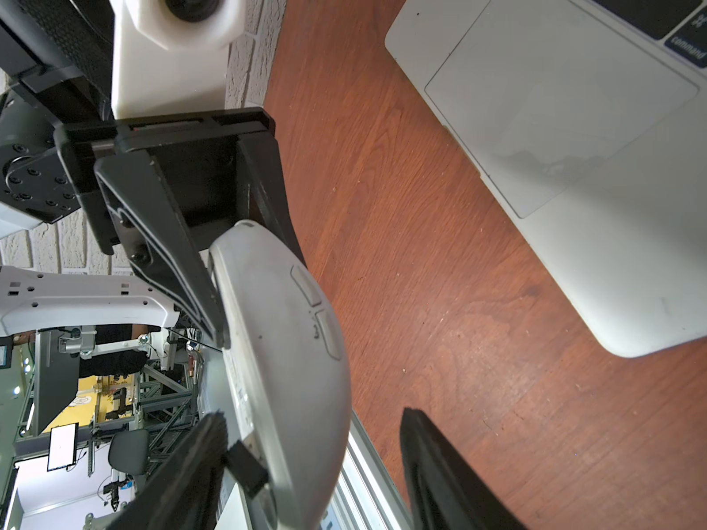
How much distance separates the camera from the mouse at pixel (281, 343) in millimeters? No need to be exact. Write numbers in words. Ninety millimetres.
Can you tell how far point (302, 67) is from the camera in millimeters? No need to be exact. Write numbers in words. Four hundred thirty-five millimetres.
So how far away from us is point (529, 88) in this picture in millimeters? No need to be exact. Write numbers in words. Two hundred one millimetres.
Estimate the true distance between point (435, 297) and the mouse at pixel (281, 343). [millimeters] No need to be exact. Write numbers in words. One hundred eighty-seven millimetres.
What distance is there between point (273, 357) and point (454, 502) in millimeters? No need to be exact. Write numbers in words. Fifty-three millimetres.
